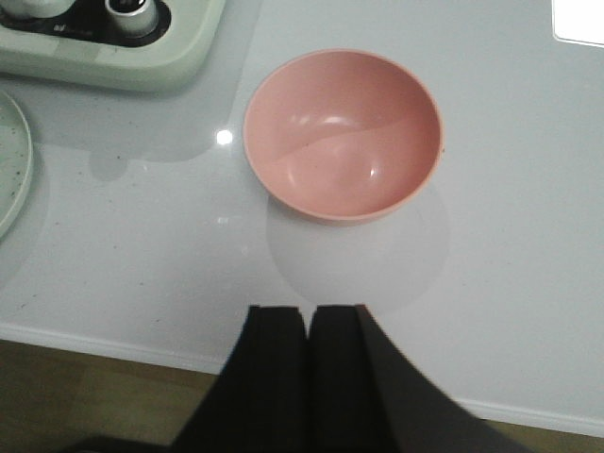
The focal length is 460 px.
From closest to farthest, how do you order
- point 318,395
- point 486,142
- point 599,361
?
point 318,395, point 599,361, point 486,142

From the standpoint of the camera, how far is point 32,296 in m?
0.33

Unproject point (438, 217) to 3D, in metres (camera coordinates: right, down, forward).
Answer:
(0.106, 0.002, 0.353)

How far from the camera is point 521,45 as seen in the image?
0.42 meters

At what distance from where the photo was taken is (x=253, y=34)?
42.2 cm

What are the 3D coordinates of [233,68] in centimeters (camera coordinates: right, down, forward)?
(-5.7, -12.8, 40.6)

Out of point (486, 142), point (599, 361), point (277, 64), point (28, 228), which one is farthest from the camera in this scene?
point (277, 64)

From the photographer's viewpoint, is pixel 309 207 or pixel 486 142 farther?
pixel 486 142

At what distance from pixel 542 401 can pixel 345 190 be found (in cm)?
19.0

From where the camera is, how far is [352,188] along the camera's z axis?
0.35 metres

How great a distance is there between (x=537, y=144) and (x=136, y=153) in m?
0.32

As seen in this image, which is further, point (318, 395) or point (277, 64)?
point (277, 64)

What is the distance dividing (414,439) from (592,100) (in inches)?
16.71

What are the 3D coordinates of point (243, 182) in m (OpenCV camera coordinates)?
(-0.043, -0.026, 0.365)

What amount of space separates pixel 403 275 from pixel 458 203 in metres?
0.07

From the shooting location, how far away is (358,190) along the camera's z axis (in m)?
0.35

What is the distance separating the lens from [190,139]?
379 millimetres

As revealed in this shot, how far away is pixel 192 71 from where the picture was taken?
1.176 feet

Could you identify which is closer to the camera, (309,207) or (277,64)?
(309,207)

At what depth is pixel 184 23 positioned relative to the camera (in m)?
0.35

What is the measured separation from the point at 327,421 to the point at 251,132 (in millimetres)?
262

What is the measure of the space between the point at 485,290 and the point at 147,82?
0.29 meters

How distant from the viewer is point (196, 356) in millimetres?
313
